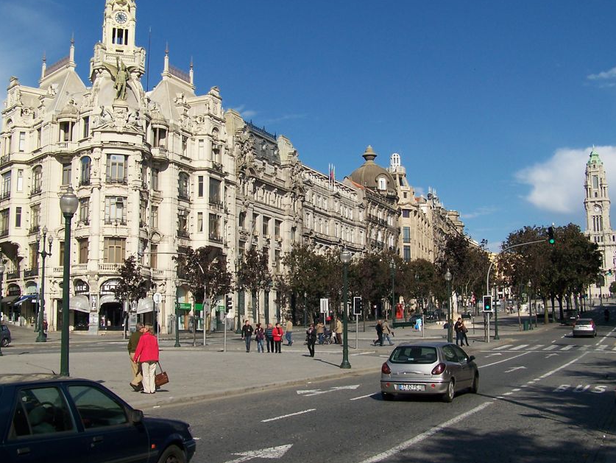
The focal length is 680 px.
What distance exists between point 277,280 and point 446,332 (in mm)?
21041

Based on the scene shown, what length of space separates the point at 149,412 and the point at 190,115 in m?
58.4

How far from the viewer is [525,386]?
784 inches

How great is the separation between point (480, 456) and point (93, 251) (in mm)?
52728

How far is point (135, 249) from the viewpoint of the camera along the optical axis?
59287 mm

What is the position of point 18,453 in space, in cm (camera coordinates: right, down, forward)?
(-257, 197, 596)

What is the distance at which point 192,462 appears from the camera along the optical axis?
31.4ft

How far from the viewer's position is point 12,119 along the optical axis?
2608 inches

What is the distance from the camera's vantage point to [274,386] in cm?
2046

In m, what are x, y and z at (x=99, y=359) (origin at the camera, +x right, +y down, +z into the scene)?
(-8.91, 5.48, 28.79)

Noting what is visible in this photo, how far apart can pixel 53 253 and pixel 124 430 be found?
58.1 m

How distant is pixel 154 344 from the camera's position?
56.1 feet

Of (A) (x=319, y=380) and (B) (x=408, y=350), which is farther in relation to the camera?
(A) (x=319, y=380)

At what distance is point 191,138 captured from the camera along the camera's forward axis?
68.4 m

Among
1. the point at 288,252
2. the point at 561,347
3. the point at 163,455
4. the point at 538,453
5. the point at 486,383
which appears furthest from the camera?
the point at 288,252

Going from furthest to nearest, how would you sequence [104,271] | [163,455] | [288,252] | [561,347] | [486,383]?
[288,252], [104,271], [561,347], [486,383], [163,455]

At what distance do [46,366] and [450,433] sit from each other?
17.4m

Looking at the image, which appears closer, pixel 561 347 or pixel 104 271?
pixel 561 347

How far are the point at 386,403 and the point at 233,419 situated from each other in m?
4.26

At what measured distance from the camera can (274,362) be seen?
2921 centimetres

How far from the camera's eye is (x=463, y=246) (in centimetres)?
5599

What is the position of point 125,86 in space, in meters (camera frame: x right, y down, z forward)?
(-16.74, -13.29, 62.01)

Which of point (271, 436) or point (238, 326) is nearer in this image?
point (271, 436)
